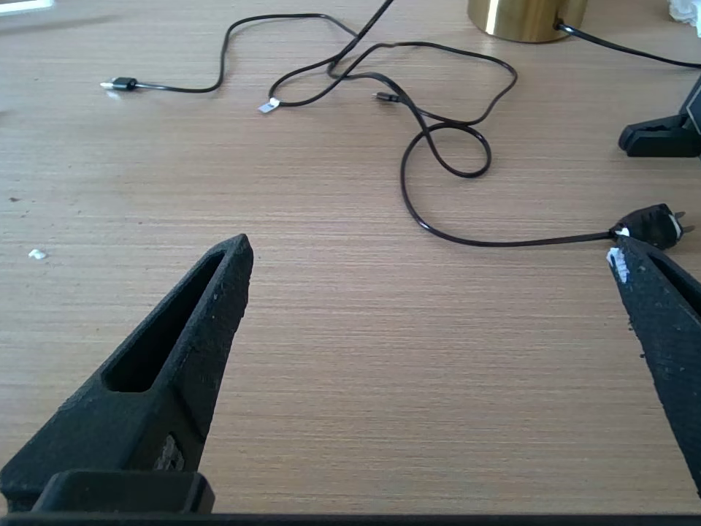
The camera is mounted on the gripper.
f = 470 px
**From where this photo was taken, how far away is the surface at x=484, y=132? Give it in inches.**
Roughly 15.6 inches

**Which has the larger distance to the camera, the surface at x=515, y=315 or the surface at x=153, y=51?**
The surface at x=153, y=51

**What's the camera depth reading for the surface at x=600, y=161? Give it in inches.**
Roughly 14.6 inches

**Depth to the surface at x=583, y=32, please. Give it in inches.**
Roughly 17.2 inches

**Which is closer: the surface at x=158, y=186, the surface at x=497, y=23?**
The surface at x=158, y=186

